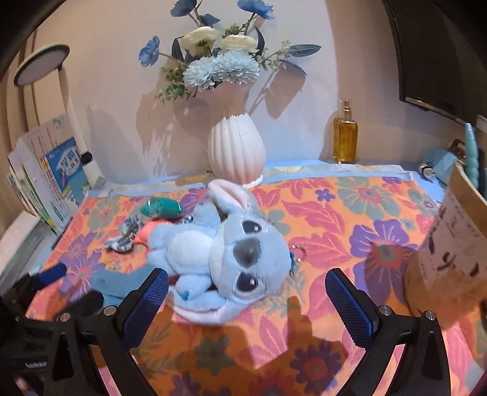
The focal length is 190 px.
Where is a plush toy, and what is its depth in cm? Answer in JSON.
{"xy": [239, 255], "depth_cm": 13.2}
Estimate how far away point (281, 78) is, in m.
0.277
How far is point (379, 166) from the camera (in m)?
0.299
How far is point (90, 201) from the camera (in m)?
0.341
